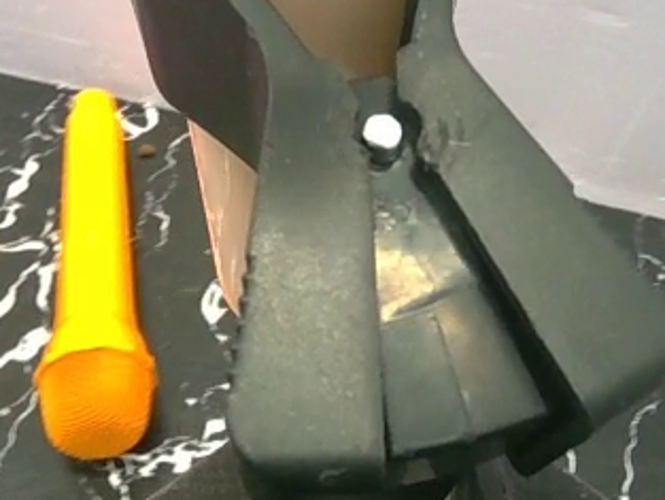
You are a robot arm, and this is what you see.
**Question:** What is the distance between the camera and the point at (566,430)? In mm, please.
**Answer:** Approximately 70 mm.

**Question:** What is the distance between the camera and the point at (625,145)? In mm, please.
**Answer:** Approximately 467 mm.

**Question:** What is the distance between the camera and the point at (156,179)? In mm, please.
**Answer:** Approximately 489 mm.

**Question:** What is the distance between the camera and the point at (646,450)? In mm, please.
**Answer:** Approximately 379 mm.

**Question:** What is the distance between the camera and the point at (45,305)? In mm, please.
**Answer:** Approximately 425 mm.

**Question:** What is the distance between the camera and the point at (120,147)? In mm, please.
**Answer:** Approximately 471 mm.

